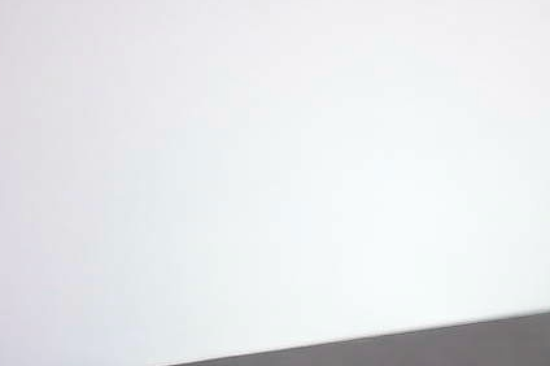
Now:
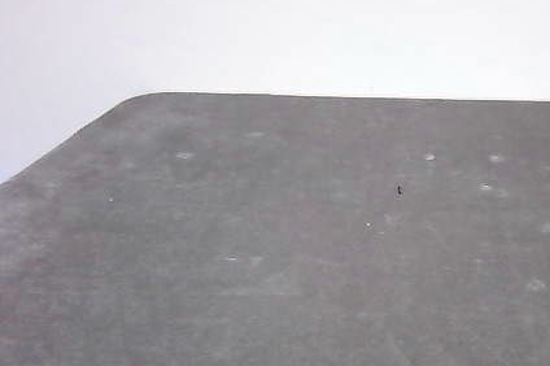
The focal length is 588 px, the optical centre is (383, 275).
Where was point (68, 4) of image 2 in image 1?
[21, 325]
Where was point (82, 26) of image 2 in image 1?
[36, 340]
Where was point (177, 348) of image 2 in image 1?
out of view
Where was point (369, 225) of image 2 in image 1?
out of view
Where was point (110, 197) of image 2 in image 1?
out of view
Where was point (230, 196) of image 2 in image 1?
out of view
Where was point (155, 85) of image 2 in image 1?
out of view
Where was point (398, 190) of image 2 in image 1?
out of view
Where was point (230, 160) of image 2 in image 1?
out of view
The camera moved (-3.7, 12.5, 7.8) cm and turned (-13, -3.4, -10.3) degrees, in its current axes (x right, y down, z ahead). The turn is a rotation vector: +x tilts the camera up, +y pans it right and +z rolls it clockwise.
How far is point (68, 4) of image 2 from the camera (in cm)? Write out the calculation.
Match in image 1: (21, 325)
Lens distortion: small
With the camera's turn undone = (21, 325) rotated by (13, 3.4, 10.3) degrees = (70, 130)
Shift in y = 130 - 4 = 126 px
Pixels from centre = 130 - 275 = -145 px
Depth = (focal length · move down - pixels from centre · move ahead) / shift = (588 · 12.5 - (-145) · 7.8) / 126 = (7350 - (-1131)) / 126 = 8481 / 126 = 67.3 cm
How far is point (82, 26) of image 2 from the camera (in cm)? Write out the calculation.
Match in image 1: (36, 340)
Lens distortion: small
With the camera's turn undone = (36, 340) rotated by (13, 3.4, 10.3) degrees = (84, 148)
Shift in y = 148 - 26 = 122 px
Pixels from centre = 148 - 275 = -127 px
Depth = (focal length · move down - pixels from centre · move ahead) / shift = (588 · 12.5 - (-127) · 7.8) / 122 = (7350 - (-990.6)) / 122 = 8340.6 / 122 = 68.4 cm
